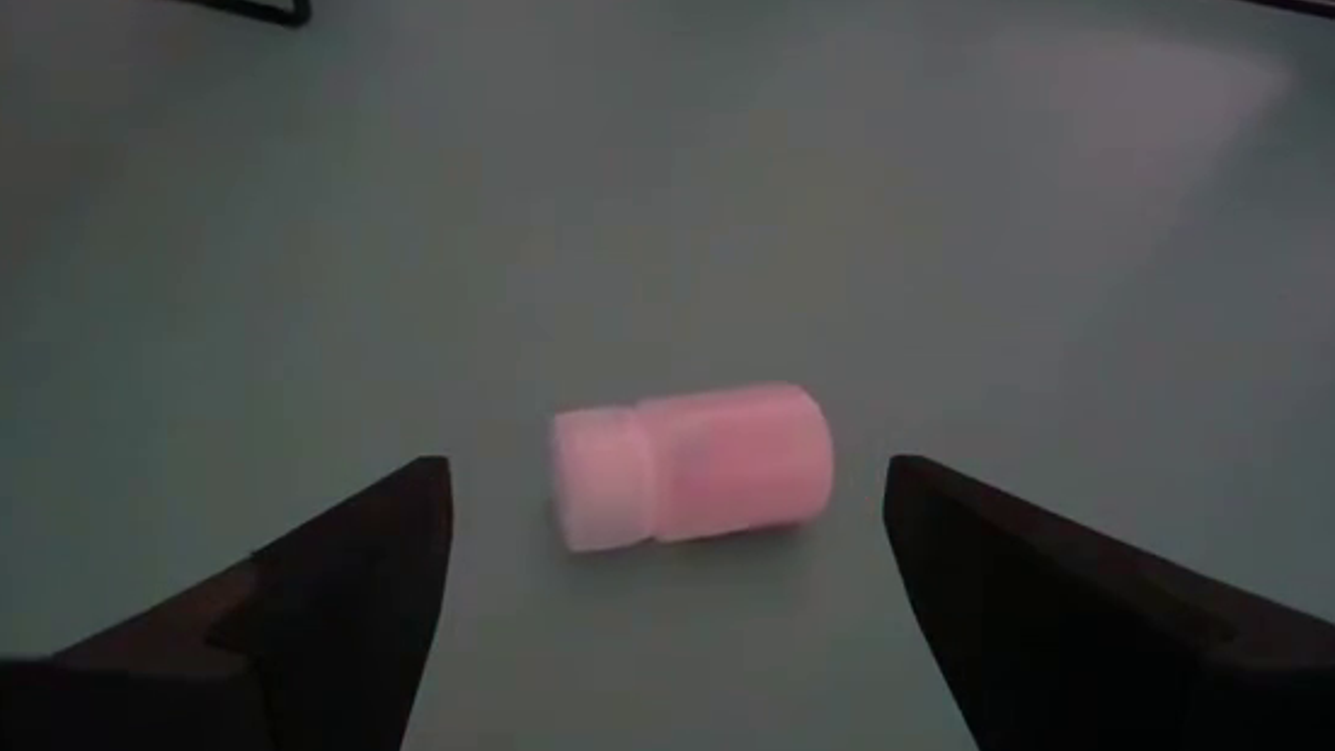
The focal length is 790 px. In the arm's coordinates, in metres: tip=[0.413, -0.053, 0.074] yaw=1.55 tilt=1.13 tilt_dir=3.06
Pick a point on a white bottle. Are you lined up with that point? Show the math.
White bottle: pixel (689, 466)
Spot straight below the gripper: (604, 705)
Offset right in the image ~ 0.015 m
Offset up in the image ~ 0.043 m
Image right, in the arm's axes = (cos(yaw), sin(yaw)) = (cos(1.55), sin(1.55)) = (0.021, 1.000)
Image up, in the arm's axes = (-sin(yaw), cos(yaw)) = (-1.000, 0.021)
Move = offset right * image right + offset up * image up = 0.015 * (0.021, 1.000) + 0.043 * (-1.000, 0.021) = (-0.043, 0.016) m
Target = tip + move = (0.413, -0.053) + (-0.043, 0.016) = (0.370, -0.037) m
Length of the move = sqrt((-0.043)**2 + 0.016**2) = 0.046 m
Lined up (within 0.02 m)? 0.046 >= 0.02, so no
